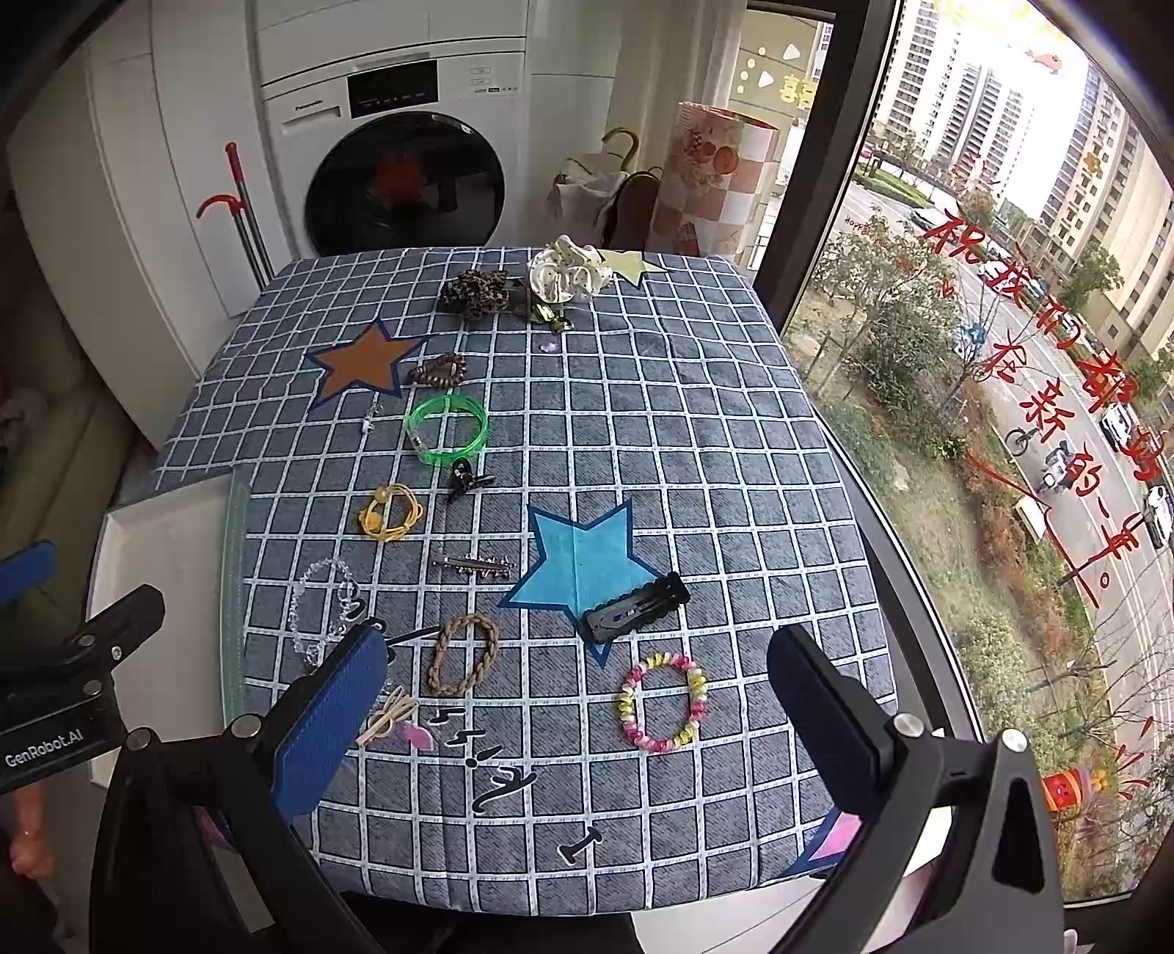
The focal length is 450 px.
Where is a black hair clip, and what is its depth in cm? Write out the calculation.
Pixel: (635, 606)
Edge pixels: (586, 633), (685, 585)
Apparent size = √((685 - 586)² + (633 - 585)²) = 110 px
Actual size ≈ 8.3 cm
Distance from the camera = focal length × actual size / apparent size = 450 × 8.3 / 110 = 34.0 cm
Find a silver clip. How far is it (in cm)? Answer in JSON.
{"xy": [474, 566], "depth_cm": 33.6}
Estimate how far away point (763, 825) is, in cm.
24.5
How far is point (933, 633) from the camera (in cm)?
66.4
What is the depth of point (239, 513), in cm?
32.5
